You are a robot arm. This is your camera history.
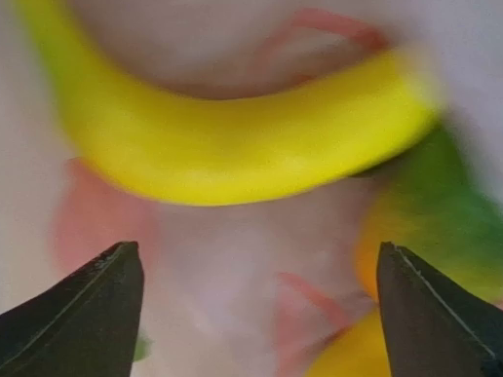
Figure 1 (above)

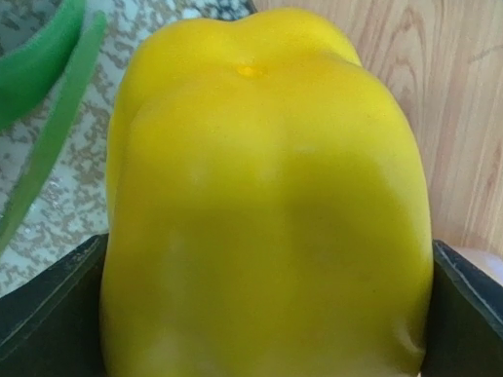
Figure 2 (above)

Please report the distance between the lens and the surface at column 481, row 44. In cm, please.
27.8 cm.
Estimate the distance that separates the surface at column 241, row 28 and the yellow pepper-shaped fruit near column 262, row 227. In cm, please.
4.6 cm.
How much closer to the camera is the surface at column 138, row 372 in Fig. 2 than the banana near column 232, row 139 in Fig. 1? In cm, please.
9.4 cm.
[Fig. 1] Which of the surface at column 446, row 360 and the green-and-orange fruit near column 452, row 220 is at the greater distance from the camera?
The green-and-orange fruit near column 452, row 220.
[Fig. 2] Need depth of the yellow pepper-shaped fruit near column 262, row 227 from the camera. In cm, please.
10.8 cm.
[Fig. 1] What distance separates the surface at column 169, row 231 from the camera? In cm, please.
25.1 cm.
